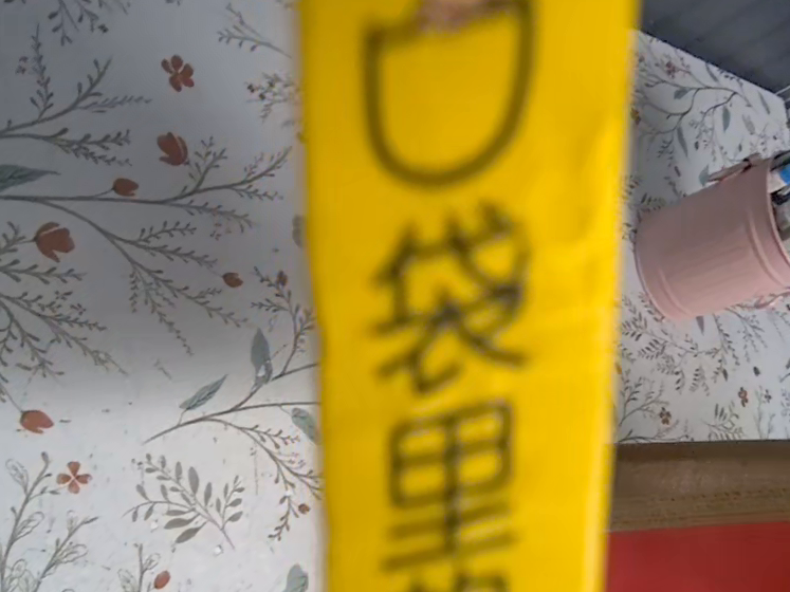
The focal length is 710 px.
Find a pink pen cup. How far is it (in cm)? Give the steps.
Pixel: (709, 243)
Opposite edges: (642, 284), (777, 227)
Size in pixels = sqrt((777 - 642)^2 + (284 - 227)^2) = 147 px
True size ≈ 10.9 cm
Distance from the camera = focal length * true size / size in pixels = 710 * 10.9 / 147 = 52.6 cm
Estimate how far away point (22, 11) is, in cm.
31.5
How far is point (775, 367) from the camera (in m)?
0.700
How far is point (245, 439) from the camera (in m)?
0.348
